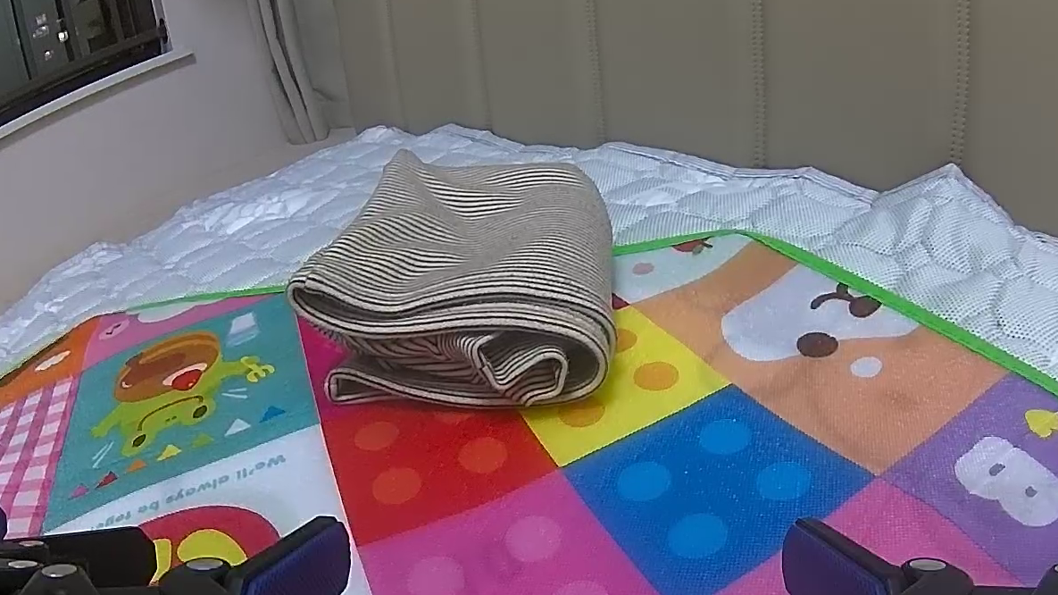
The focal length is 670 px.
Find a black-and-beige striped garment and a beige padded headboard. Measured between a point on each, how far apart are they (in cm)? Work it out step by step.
Black-and-beige striped garment: pixel (468, 282), depth: about 31.1 cm
Beige padded headboard: pixel (879, 0), depth: about 42.1 cm
Difference in the image plane: about 37.9 cm
Depth difference = 42.1 - 31.1 = 11.0 cm
Total distance = sqrt(difference in the image plane^2 + depth difference^2) = sqrt(37.9^2 + 11.0^2) = 39.5 cm
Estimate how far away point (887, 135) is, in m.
0.470
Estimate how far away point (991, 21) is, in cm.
36.8
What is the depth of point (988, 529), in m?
0.203
